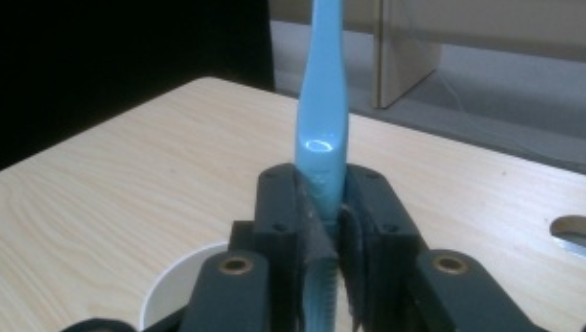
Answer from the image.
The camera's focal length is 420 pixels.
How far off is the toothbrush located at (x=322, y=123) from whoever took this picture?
Close to 91 millimetres.

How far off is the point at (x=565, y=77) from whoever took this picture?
Close to 1891 millimetres.

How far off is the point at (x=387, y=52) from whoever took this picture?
Close to 1714 millimetres.

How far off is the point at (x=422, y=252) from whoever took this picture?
Close to 74 millimetres.

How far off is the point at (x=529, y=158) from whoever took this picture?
Close to 1471 millimetres.

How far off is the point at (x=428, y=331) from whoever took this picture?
Close to 67 millimetres.

